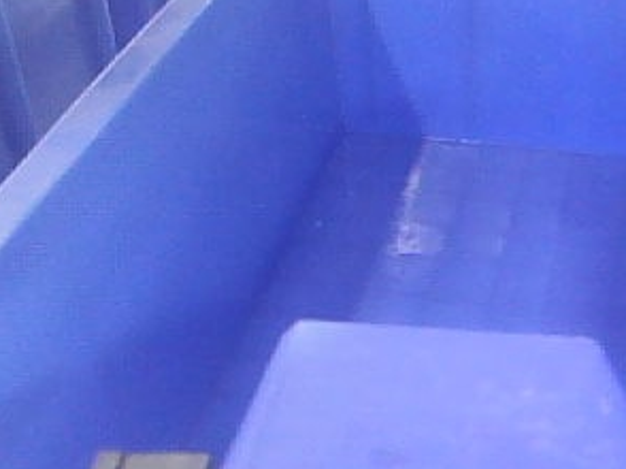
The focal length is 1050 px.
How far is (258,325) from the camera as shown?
55.4 cm

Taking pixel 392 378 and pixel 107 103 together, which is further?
pixel 107 103

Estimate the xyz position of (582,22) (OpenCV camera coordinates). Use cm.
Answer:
(16.0, -12.7, 60.9)

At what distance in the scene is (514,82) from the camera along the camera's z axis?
2.110 feet

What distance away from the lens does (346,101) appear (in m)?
0.684

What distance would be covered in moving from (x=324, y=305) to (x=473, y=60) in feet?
0.629

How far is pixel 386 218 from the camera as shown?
619 millimetres

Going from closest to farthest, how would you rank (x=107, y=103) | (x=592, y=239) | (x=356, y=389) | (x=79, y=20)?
1. (x=356, y=389)
2. (x=107, y=103)
3. (x=592, y=239)
4. (x=79, y=20)

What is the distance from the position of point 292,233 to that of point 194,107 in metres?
0.147

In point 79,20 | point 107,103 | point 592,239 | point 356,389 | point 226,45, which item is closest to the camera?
point 356,389

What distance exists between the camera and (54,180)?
0.383 metres

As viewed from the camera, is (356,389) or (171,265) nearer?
(356,389)

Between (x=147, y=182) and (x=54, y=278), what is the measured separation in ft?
0.242

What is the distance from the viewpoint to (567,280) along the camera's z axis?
560 millimetres

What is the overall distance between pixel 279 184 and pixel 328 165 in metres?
0.079

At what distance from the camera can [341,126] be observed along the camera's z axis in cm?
68.9

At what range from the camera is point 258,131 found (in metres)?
0.555

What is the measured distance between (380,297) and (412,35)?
0.180 meters

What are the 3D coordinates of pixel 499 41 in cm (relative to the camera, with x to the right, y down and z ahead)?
(11.4, -11.8, 63.2)

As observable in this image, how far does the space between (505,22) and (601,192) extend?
0.119 metres

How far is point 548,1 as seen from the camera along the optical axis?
608mm

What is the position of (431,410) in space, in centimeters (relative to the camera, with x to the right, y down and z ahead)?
(1.1, 1.6, 9.3)

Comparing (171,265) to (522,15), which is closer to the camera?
(171,265)
